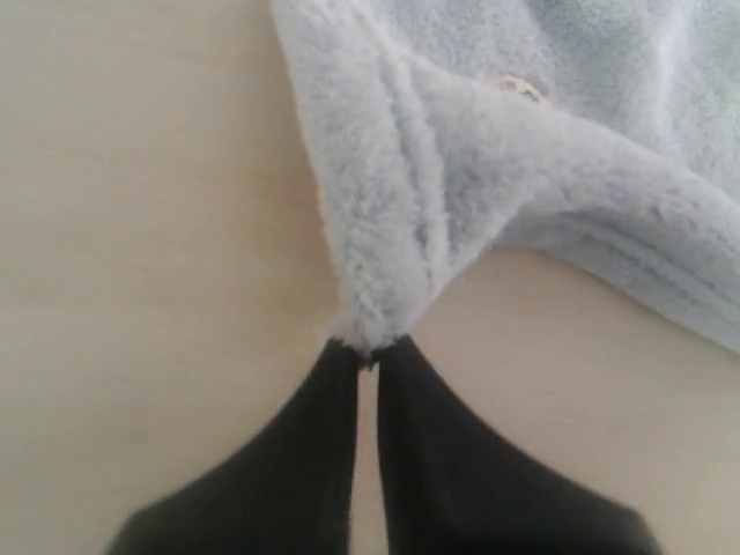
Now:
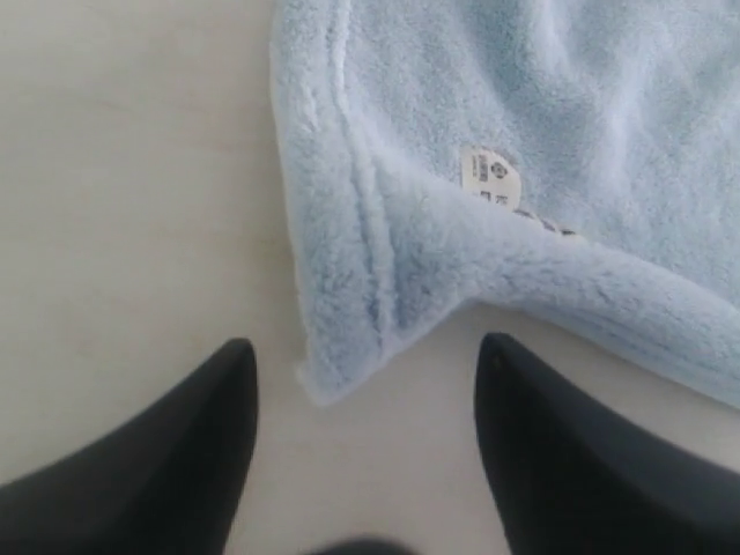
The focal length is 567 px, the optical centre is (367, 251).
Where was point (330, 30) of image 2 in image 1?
out of view
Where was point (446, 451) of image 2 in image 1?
hidden
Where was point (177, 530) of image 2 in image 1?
on the gripper
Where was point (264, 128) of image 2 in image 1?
[258, 38]
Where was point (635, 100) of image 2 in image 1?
[683, 26]
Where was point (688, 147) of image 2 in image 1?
[736, 84]
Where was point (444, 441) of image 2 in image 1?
hidden
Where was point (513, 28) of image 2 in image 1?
out of view
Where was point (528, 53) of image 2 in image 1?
out of view
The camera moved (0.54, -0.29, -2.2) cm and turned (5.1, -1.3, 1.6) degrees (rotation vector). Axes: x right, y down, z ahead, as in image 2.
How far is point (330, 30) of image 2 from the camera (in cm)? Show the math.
Match in image 1: out of view, so can't triangulate
Depth by eye ≈ 17.1 cm
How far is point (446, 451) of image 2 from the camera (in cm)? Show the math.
Match in image 1: hidden, so can't triangulate
Depth by eye ≈ 16.8 cm
